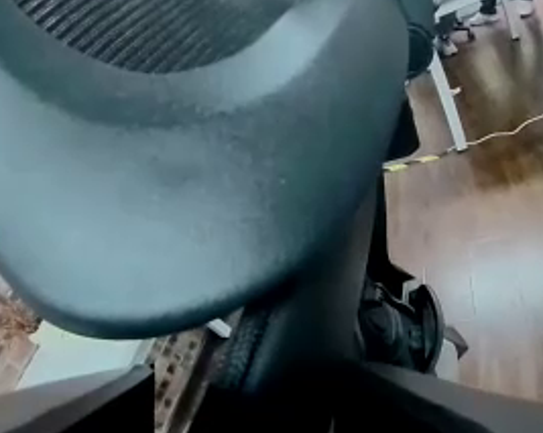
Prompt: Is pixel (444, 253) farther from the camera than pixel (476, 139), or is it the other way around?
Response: Pixel (476, 139)

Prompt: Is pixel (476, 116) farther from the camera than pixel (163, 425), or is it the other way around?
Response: Pixel (476, 116)

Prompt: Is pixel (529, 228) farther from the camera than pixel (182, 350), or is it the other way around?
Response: Pixel (182, 350)

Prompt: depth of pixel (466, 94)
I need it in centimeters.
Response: Roughly 165 cm

